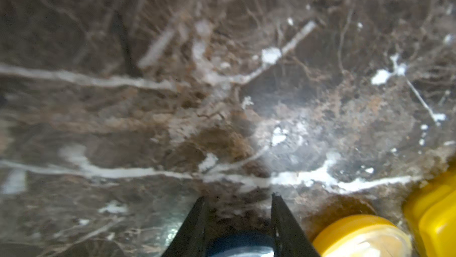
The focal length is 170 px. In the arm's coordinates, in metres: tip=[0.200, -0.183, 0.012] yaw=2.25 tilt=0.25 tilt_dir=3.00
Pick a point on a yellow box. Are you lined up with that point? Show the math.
Yellow box: pixel (436, 220)
Where the gripper would land: (237, 200)
Offset right in the picture ≈ 0.130 m
Offset up in the picture ≈ -0.022 m
Picture right, in the arm's axes = (cos(yaw), sin(yaw)) = (cos(2.25), sin(2.25)) = (-0.628, 0.778)
Picture up, in the arm's axes = (-sin(yaw), cos(yaw)) = (-0.778, -0.628)
Move = offset right * picture right + offset up * picture up = 0.130 * (-0.628, 0.778) + (-0.022) * (-0.778, -0.628) = (-0.065, 0.115) m
New position = tip + move = (0.200, -0.183) + (-0.065, 0.115) = (0.135, -0.068) m
Length of the move = sqrt((-0.065)^2 + 0.115^2) = 0.132 m
Lined up (within 0.02 m)? 0.132 >= 0.02, so no
